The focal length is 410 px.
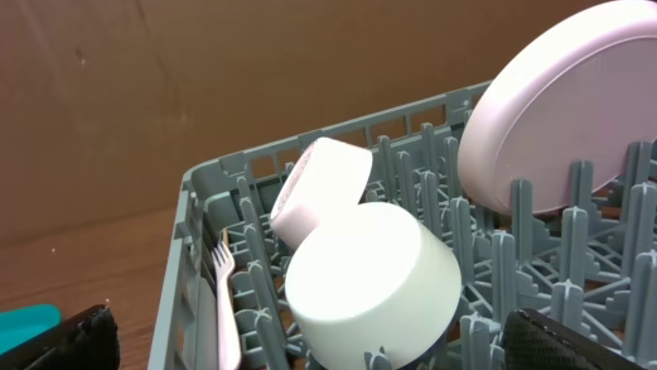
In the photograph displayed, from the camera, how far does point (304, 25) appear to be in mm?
547

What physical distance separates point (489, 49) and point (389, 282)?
0.481m

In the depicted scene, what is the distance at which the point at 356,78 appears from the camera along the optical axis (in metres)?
0.586

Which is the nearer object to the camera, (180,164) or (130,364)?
(130,364)

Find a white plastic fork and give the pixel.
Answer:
(221, 313)

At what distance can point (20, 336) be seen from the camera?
408mm

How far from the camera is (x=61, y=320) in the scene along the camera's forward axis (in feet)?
1.360

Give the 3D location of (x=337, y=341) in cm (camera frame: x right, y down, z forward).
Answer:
(0.5, 9.0, 23.8)

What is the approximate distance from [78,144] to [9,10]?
18.7cm

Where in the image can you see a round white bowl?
(371, 288)

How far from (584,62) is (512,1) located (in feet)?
1.203

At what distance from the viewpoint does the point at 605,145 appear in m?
0.326

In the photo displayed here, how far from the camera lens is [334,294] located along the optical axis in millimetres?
244

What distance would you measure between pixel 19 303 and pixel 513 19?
0.741m

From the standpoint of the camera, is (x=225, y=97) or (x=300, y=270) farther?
(x=225, y=97)

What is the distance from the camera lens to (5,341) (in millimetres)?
405

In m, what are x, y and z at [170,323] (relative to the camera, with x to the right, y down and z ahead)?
(-0.092, 0.081, 0.236)

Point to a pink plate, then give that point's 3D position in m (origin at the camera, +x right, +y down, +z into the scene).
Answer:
(573, 104), at (0.167, -0.055, 0.285)

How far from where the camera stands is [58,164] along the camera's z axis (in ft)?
1.922

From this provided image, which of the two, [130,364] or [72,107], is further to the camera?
[72,107]

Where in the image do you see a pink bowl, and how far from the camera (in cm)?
(320,187), 33.9 cm
